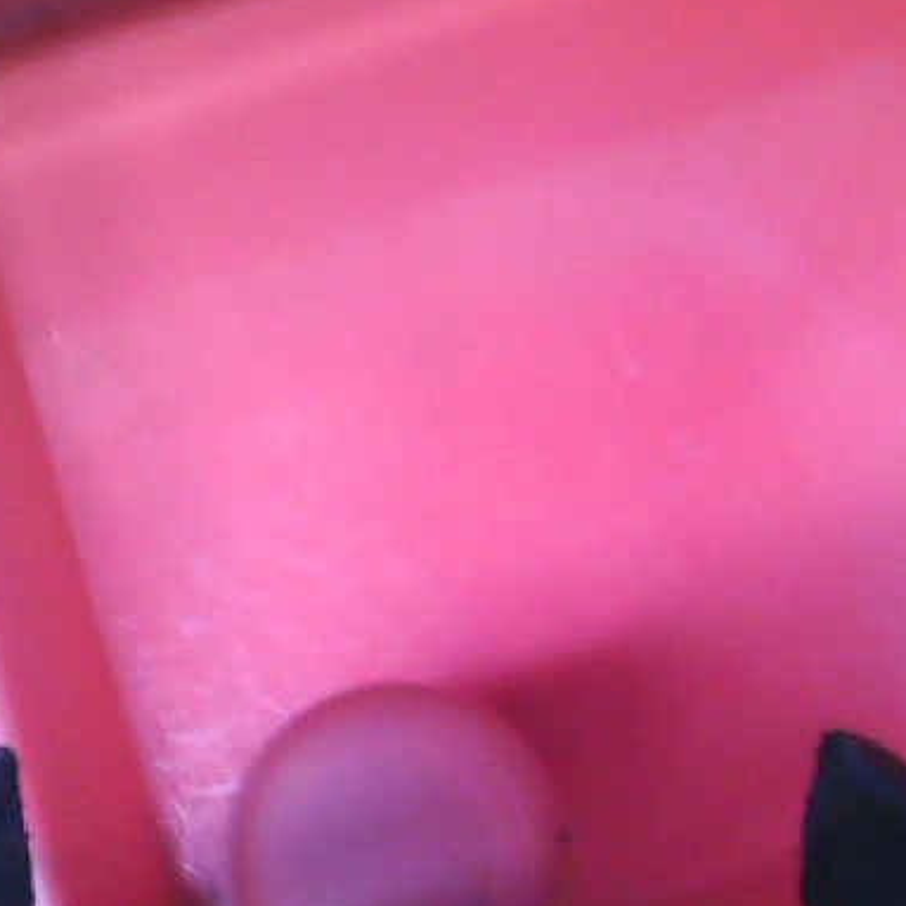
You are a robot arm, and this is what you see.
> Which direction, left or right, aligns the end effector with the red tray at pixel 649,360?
That's right.
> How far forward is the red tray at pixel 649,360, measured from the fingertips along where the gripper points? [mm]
Still 116 mm.
